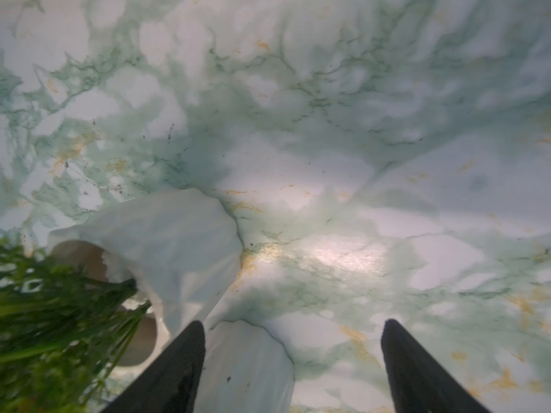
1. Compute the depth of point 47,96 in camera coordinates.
It's about 19.9 cm away.
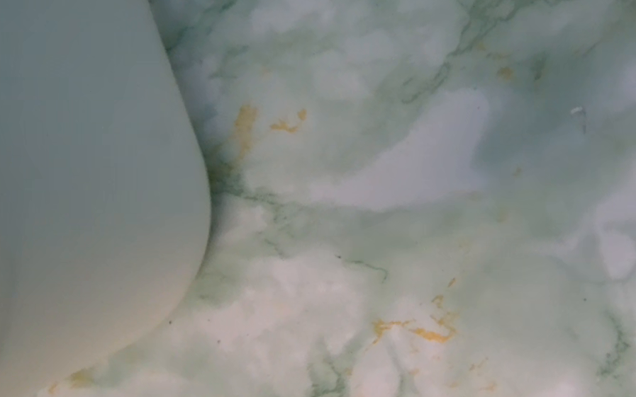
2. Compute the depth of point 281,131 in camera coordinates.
It's about 16.9 cm away.
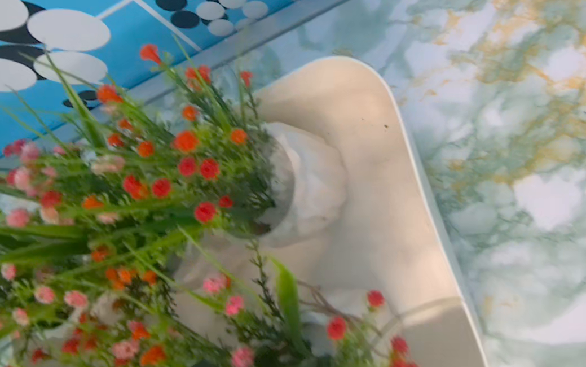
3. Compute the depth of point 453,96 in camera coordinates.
It's about 29.2 cm away.
